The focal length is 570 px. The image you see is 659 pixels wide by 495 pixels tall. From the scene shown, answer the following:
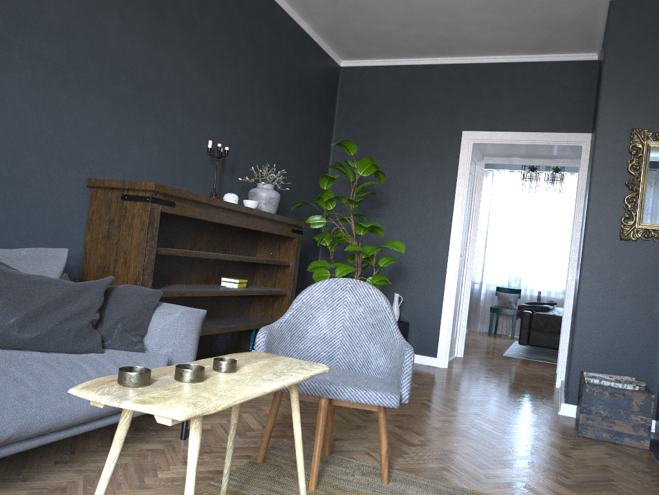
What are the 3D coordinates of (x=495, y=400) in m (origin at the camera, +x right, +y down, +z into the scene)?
(1.23, 1.06, 4.22)

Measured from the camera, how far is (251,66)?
4.44 m

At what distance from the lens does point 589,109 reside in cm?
511

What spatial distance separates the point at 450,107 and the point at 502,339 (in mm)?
4524

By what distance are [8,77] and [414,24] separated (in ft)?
11.3

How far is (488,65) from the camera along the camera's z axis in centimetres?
547

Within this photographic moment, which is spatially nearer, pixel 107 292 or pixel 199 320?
pixel 107 292

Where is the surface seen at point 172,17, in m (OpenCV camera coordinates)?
(-0.97, -1.48, 3.55)

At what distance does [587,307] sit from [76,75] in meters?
3.52

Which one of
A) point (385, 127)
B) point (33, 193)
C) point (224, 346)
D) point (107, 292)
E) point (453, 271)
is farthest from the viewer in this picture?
point (385, 127)

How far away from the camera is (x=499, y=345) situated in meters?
7.98

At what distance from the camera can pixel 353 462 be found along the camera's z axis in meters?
2.53

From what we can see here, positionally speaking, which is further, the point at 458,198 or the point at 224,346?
the point at 458,198

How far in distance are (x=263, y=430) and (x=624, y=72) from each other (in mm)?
3413

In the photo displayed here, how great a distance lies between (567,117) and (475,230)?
5.28 feet

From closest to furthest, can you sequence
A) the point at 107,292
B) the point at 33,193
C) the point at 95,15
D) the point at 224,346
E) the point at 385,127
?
1. the point at 107,292
2. the point at 33,193
3. the point at 95,15
4. the point at 224,346
5. the point at 385,127

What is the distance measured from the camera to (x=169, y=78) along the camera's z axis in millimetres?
3577

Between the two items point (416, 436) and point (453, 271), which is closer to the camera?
point (416, 436)

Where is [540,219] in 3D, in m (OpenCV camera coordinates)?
(3.51, -0.62, 9.48)

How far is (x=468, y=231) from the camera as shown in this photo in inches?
246

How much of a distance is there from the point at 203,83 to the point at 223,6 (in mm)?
605

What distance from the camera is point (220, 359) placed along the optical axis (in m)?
1.58

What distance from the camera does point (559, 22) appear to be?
458cm
